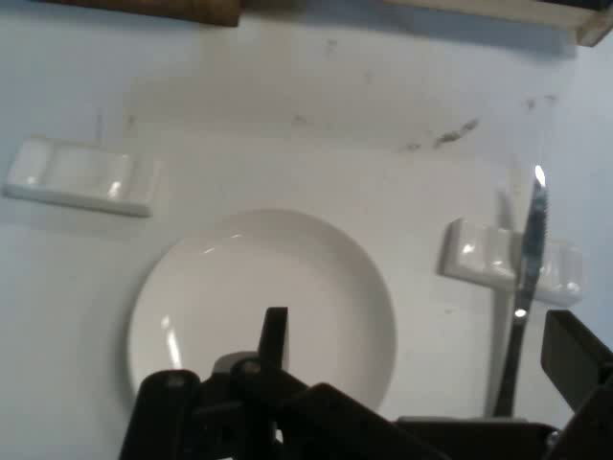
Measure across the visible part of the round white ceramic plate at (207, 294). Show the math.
Physical span ≈ 17.5 cm
Opposite edges: (140, 294), (391, 314)
Apparent span = sqrt((391 - 140)^2 + (314 - 294)^2) = 252 px
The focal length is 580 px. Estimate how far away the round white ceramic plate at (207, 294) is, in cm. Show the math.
Depth = focal length * physical span / apparent span = 580 * 17.5 / 252 = 40.3 cm
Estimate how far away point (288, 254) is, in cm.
42.9
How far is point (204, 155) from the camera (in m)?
0.452
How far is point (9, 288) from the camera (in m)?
0.409
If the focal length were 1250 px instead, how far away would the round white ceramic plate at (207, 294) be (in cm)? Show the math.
Depth = focal length * physical span / apparent span = 1250 * 17.5 / 252 = 86.8 cm
